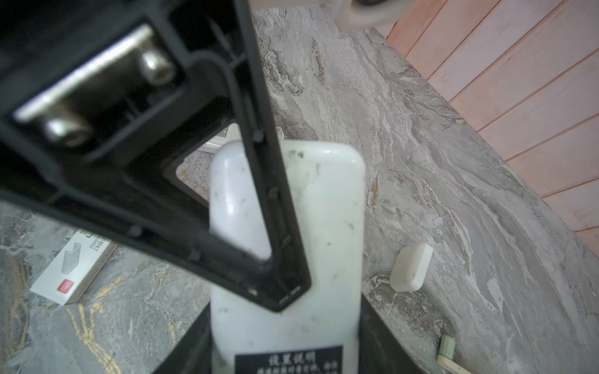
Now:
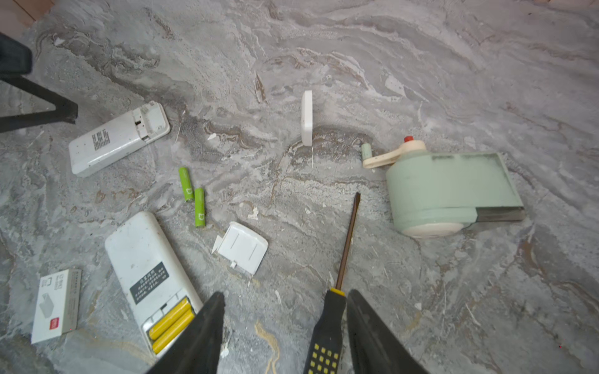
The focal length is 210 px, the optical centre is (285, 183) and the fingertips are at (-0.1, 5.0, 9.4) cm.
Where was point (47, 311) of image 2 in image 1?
[68, 266]
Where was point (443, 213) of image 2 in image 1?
out of view
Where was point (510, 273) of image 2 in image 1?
out of view
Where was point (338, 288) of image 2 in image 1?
out of view
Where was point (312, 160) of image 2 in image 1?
[390, 308]
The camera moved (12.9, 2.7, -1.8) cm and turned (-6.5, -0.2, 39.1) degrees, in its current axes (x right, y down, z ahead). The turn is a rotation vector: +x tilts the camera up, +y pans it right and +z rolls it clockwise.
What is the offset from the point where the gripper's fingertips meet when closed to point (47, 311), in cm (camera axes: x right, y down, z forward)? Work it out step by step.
Same point in image 1: (68, 266)
Lens distortion: small
Without the rotation = (68, 266) rotated by (6.5, 0.2, -39.1) degrees = (170, 349)
Shift in x = 170 - 47 = 123 px
Pixels from centre = 170 - 285 = -115 px
Depth = (focal length × move right - pixels from centre × move ahead) / shift = (210 × 12.9 - (-115) × (-1.8)) / 123 = (2709 - 207) / 123 = 2502 / 123 = 20.3 cm
Right of the camera ≈ -23.0 cm
Down from the camera ≈ 11.7 cm
From the fingertips = (right, down, depth) - fingertips = (-23.0, 11.7, 20.3) - (-0.1, 5.0, 9.4) = (-22.9, 6.7, 10.9) cm
Would closing now pinch that exact spot? no
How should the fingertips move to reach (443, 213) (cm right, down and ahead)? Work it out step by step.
Same point in image 1: out of view, so can't triangulate
Depth ≈ 16.6 cm
Right of the camera = (x - centre x) × depth / focal length = (443 - 285) × 16.6 / 210 = 12.5 cm
Down from the camera = (y - centre y) × depth / focal length = (213 - 183) × 16.6 / 210 = 2.4 cm
From the fingertips = (right, down, depth) - fingertips = (12.5, 2.4, 16.6) - (-0.1, 5.0, 9.4) = (12.6, -2.6, 7.2) cm
Would closing now pinch that exact spot? no
